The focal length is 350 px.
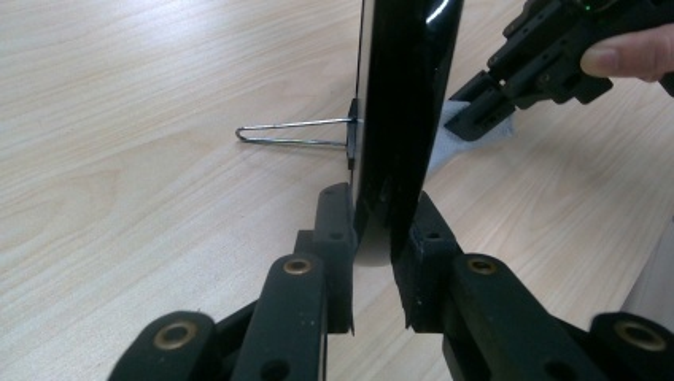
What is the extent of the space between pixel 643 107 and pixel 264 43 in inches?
13.90

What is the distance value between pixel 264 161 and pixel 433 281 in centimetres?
15.8

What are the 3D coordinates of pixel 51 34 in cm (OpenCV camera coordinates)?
(-18.7, -10.3, 22.5)

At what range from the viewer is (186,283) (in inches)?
6.84

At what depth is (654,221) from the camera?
0.855ft

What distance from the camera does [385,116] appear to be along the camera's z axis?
0.213 ft

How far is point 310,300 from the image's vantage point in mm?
62

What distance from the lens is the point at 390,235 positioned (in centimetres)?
8.2

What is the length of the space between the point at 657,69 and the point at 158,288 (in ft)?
0.85

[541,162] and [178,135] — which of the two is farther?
[541,162]

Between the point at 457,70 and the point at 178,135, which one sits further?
the point at 457,70

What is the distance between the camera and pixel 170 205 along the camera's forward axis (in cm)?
19.0

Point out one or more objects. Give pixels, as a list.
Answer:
- wire stand (294, 134)

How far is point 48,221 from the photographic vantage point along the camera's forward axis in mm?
174

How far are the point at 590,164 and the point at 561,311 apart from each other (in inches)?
5.25

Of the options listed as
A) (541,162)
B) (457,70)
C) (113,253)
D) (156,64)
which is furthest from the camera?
(457,70)

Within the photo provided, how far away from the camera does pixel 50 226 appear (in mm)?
173

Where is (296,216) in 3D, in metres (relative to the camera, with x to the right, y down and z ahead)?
(-0.024, 0.015, 0.203)
